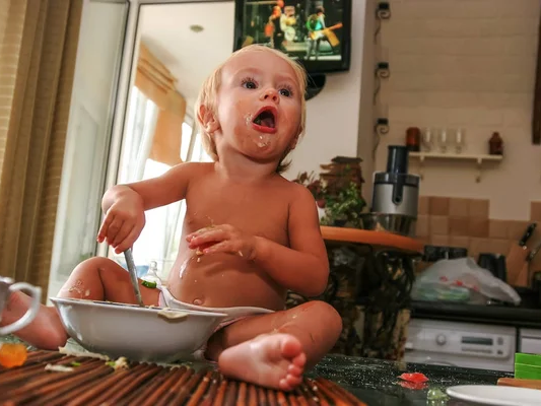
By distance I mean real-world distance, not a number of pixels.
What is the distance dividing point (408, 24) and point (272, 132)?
2.73m

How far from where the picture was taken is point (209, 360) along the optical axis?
800 millimetres

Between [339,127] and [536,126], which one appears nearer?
[339,127]

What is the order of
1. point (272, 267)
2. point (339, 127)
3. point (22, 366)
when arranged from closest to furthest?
point (22, 366), point (272, 267), point (339, 127)

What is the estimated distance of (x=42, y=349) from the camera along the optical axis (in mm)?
662

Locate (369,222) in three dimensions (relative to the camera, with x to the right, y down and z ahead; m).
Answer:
(0.37, 0.07, 2.33)

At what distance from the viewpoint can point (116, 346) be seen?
1.97ft

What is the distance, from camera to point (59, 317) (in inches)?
28.1

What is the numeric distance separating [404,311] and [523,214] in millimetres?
1365

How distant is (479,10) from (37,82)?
2437mm

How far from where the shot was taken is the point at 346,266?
6.57 feet

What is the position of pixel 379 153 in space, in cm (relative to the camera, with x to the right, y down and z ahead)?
(59, -27, 343)

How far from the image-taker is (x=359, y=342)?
2.09 metres

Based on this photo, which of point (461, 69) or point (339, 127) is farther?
point (461, 69)

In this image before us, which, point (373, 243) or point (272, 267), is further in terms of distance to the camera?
point (373, 243)

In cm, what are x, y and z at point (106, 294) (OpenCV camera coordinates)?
(-23, 13, 86)

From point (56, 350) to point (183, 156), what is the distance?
210 centimetres

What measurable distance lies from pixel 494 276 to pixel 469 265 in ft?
0.79

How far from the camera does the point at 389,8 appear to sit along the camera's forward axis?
3433mm

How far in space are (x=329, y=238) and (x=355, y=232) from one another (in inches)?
3.2

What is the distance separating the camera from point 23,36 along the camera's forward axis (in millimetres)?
1855

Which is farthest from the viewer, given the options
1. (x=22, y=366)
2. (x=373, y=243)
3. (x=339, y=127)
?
(x=339, y=127)

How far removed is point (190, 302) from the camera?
90 cm
